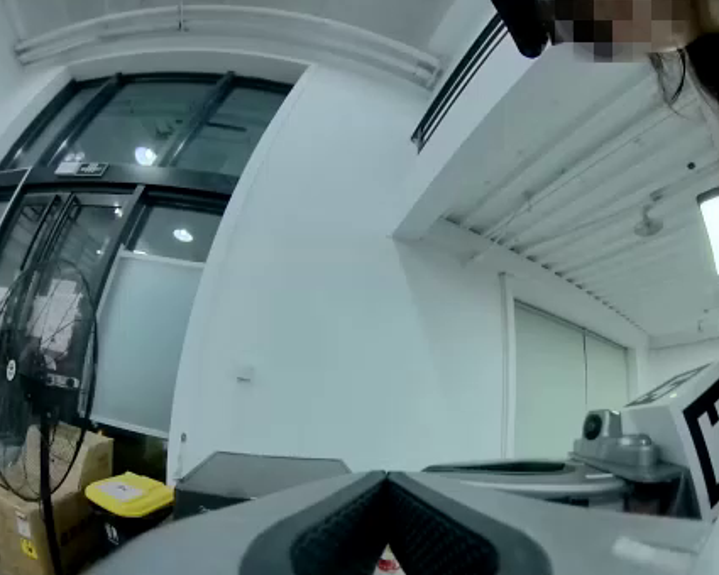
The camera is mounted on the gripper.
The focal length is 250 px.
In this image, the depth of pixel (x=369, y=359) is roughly 1.53 m.
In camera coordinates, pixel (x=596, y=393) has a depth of 2.41 m.
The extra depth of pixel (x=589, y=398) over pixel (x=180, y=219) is 0.38 m.
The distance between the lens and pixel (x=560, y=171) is 1.37 m.
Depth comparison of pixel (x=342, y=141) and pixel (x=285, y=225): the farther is pixel (x=342, y=141).
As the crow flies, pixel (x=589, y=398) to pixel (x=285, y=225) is 3.92 m.
